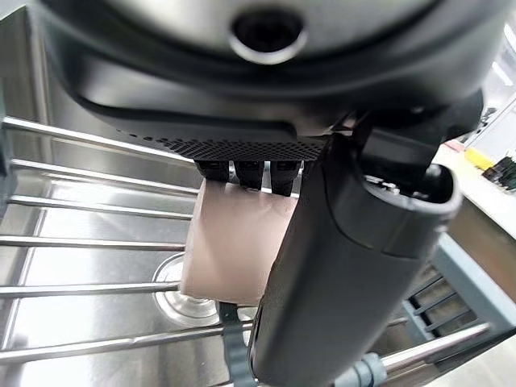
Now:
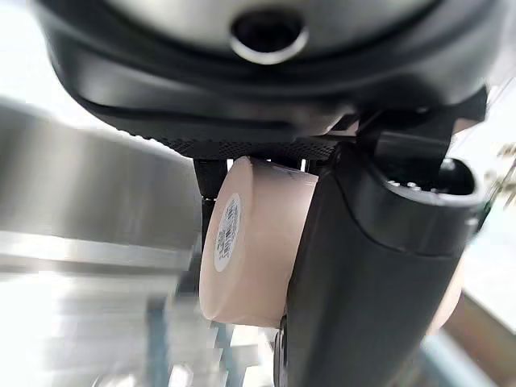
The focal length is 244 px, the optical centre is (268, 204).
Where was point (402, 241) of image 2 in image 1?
on the gripper
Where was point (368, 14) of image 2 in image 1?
on the gripper
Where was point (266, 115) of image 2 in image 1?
on the gripper
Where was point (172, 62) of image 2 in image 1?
on the gripper
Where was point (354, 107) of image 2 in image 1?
on the gripper
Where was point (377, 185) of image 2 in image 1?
on the gripper
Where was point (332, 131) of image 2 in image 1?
on the gripper
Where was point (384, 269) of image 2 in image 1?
on the gripper
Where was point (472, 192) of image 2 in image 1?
on the gripper
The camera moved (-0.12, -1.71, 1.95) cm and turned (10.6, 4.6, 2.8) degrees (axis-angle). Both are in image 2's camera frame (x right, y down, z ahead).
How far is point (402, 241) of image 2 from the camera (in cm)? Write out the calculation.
Match in image 1: it moves with the camera, so can't triangulate
Depth by eye ≈ 5.5 cm
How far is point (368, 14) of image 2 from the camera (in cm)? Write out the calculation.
Match in image 1: it moves with the camera, so can't triangulate
Depth by eye ≈ 4.0 cm
